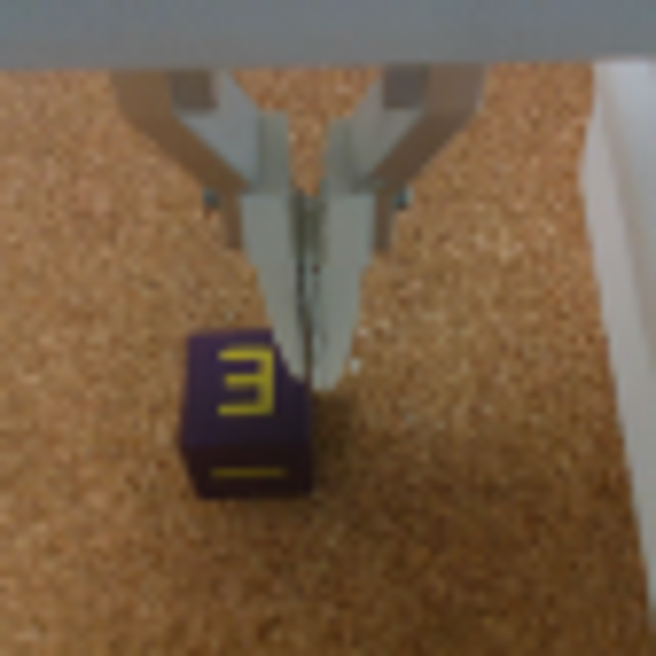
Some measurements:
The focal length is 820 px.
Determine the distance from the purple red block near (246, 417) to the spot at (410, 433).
0.058 m
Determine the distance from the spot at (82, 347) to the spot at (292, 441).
0.094 m
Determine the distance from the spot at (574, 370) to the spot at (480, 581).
0.075 m
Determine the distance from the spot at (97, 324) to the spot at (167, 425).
0.047 m
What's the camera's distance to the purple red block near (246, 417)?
0.212 m
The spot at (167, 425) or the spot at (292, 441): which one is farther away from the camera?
the spot at (167, 425)
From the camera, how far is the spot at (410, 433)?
0.247 m
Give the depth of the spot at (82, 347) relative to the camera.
0.266 m
